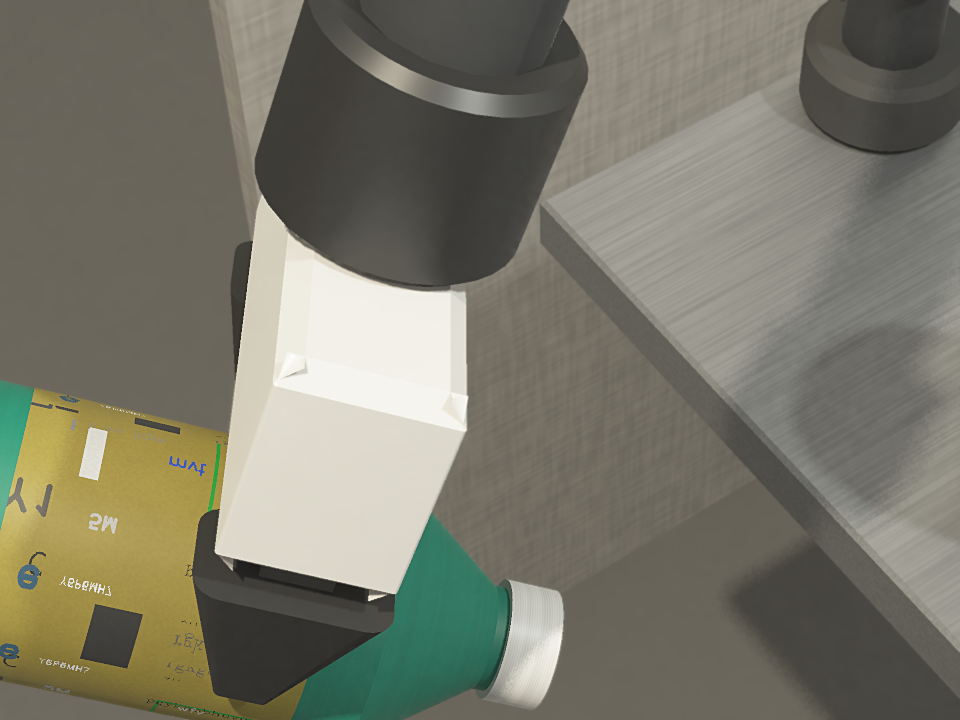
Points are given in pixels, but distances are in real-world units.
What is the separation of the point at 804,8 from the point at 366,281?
0.975 meters

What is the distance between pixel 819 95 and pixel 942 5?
6.2cm

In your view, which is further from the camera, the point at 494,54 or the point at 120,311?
the point at 120,311

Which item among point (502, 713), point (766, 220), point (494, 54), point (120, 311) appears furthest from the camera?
point (120, 311)

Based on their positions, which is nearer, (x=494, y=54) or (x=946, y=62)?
(x=494, y=54)

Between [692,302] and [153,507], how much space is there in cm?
38.3

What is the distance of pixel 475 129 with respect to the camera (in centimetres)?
40.6

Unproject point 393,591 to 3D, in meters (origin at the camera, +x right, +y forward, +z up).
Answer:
(-0.018, 0.437, -0.047)

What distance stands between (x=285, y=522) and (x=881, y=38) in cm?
48.8

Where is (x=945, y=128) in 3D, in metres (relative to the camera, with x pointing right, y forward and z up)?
(0.188, 0.870, 0.093)

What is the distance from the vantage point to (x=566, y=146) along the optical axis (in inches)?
51.50

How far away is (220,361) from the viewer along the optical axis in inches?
73.26

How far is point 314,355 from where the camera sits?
1.331ft

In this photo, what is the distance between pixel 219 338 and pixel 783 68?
2.191ft

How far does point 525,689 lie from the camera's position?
52.2cm

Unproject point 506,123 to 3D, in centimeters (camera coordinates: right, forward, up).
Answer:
(0.5, 40.7, 4.5)

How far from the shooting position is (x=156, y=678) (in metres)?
0.490

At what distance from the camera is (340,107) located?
40.9cm

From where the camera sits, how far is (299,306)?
418 mm

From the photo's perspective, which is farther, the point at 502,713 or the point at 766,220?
the point at 502,713

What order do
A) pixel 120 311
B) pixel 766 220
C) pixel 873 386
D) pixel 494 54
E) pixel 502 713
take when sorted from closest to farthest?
pixel 494 54 < pixel 873 386 < pixel 766 220 < pixel 502 713 < pixel 120 311

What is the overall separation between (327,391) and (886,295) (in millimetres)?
463

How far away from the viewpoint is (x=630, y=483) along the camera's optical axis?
164.8 centimetres
